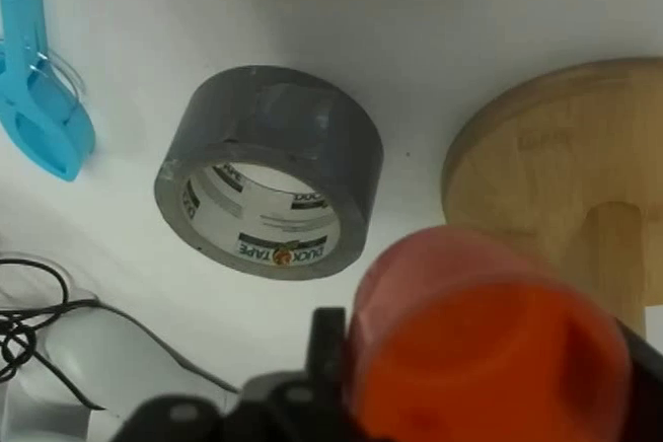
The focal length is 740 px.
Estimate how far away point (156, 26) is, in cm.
32.9
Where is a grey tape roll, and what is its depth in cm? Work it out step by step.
Location: (277, 120)
Endpoints: (175, 133), (372, 212)
Apparent size = sqrt((372 - 175)^2 + (212 - 133)^2) = 212 px
Real size ≈ 9.4 cm
Distance from the camera = focal length * real size / apparent size = 740 * 9.4 / 212 = 32.8 cm
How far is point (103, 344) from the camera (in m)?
0.538
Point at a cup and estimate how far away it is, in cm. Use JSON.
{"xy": [493, 395], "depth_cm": 17.0}
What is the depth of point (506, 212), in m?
0.348
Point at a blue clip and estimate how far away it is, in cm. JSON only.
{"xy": [22, 81], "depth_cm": 34.2}
